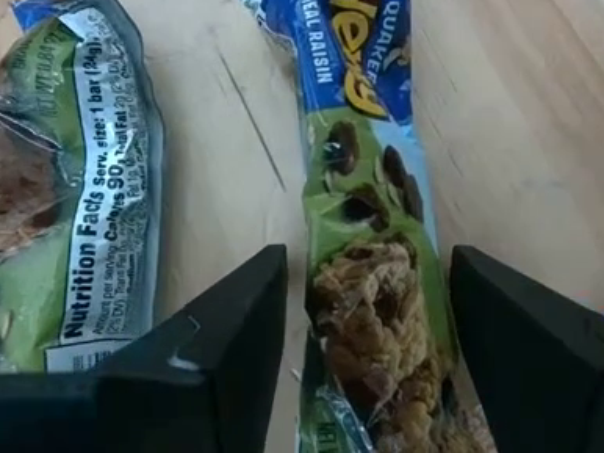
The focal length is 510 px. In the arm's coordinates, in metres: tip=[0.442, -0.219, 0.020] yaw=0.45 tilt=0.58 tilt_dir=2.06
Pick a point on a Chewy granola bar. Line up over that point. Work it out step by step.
Chewy granola bar: pixel (357, 190)
Spot straight below the gripper: (370, 267)
Error right in the picture ≈ -0.004 m
Error up in the picture ≈ 0.011 m
Picture right, in the arm's axes = (cos(yaw), sin(yaw)) = (cos(0.45), sin(0.45)) = (0.900, 0.435)
Picture up, in the arm's axes = (-sin(yaw), cos(yaw)) = (-0.435, 0.900)
Move = error right × picture right + error up × picture up = -0.004 × (0.900, 0.435) + 0.011 × (-0.435, 0.900) = (-0.008, 0.008) m
New position = tip + move = (0.442, -0.219) + (-0.008, 0.008) = (0.434, -0.211) m
Length of the move = √((-0.008)² + 0.008²) = 0.011 m
Lined up before the move (within 0.02 m)? 0.011 < 0.02, so yes
